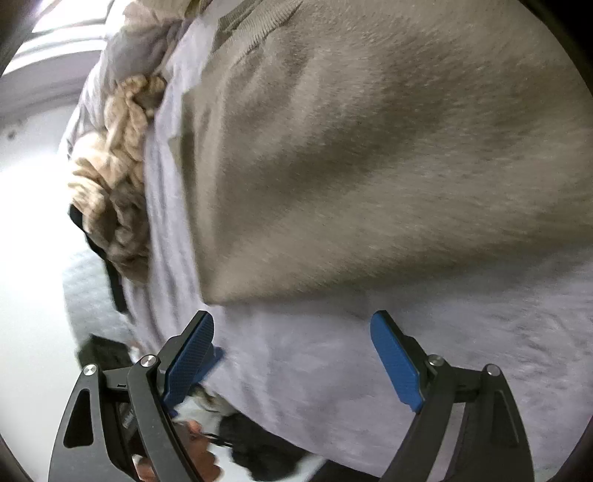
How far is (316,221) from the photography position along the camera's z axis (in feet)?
0.405

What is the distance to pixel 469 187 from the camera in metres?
0.065

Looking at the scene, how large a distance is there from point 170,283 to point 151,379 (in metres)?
0.416

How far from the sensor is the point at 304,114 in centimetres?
10.5

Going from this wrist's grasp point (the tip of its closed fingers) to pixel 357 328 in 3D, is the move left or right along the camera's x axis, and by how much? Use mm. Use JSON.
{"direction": "right", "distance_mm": 40}

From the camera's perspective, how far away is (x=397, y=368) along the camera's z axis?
7.8cm

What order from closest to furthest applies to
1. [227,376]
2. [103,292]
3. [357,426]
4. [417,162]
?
[417,162]
[357,426]
[227,376]
[103,292]

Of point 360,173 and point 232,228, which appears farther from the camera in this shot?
point 232,228

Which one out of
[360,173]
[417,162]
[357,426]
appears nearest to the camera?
[417,162]

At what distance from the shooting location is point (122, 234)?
0.500m

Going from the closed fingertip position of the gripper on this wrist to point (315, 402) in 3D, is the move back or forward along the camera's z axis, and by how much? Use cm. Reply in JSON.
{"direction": "forward", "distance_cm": 3.7}

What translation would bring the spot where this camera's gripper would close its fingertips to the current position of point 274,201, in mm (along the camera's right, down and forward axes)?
(-11, -68, 12)

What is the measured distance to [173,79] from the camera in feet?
0.875

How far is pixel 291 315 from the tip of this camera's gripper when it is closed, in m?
0.043

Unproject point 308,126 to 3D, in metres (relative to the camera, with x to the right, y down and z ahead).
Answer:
(0.009, -0.065, 0.106)

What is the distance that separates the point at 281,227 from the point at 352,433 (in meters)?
0.177

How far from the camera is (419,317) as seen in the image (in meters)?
0.101

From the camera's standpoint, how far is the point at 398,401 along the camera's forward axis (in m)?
0.111

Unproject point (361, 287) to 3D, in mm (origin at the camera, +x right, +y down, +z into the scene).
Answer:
(40, 20, 124)

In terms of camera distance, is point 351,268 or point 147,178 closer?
point 351,268

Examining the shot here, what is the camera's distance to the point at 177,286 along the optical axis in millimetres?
390

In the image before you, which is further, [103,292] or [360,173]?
[103,292]

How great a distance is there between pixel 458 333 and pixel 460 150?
0.276 ft

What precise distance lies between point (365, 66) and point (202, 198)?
0.608 feet

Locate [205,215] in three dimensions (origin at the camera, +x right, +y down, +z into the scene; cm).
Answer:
(-8.2, -3.5, 20.9)

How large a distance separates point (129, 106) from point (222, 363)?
1.829ft

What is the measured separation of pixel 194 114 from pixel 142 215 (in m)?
0.406
